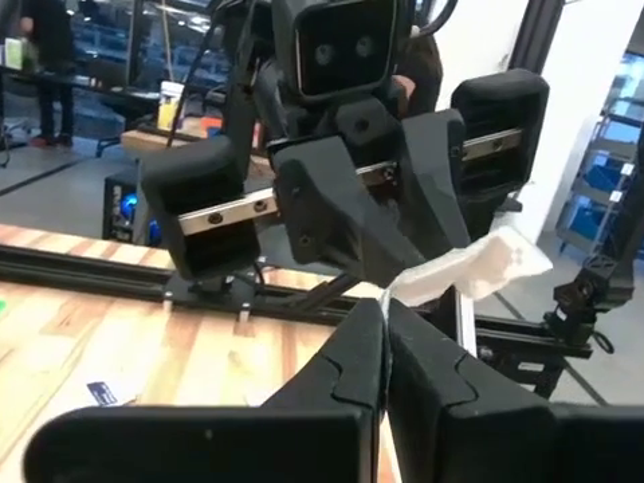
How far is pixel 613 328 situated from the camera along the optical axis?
297.0cm

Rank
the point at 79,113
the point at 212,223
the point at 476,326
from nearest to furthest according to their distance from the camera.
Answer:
the point at 212,223 < the point at 476,326 < the point at 79,113

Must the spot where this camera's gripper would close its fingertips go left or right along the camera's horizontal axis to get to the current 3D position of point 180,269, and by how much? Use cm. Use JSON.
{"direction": "left", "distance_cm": 7.8}

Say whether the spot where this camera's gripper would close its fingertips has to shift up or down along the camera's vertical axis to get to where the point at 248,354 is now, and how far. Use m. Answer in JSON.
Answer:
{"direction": "down", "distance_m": 0.122}

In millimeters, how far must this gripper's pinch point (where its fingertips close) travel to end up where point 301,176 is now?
83

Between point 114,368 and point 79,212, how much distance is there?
9.653ft

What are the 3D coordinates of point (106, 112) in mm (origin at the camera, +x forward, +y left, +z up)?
(4004, 1942, 1170)

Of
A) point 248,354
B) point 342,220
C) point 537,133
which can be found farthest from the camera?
point 248,354

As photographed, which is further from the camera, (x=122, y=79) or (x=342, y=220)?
(x=122, y=79)

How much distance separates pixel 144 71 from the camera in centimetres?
374.4

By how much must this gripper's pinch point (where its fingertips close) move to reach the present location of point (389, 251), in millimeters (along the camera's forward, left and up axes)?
(41, -9, 17)

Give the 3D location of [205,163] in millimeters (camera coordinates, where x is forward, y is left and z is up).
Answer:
(178, 47, 32)

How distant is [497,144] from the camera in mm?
215

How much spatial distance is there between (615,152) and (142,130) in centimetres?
388.5

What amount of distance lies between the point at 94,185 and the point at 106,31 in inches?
52.09

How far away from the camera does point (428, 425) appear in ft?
0.21

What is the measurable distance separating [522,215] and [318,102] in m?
3.91

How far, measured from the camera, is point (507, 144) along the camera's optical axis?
8.51 inches

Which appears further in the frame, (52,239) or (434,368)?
(52,239)

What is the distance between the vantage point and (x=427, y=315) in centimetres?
68.4

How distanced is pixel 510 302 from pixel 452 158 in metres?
3.14

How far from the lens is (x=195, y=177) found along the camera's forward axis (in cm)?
18.1

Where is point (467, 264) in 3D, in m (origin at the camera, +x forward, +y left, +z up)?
(0.122, -0.042, -0.007)

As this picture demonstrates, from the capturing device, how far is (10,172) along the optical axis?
11.418ft

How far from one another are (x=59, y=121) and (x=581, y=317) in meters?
4.45

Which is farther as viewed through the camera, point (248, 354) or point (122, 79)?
point (122, 79)

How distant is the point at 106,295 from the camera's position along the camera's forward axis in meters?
0.61
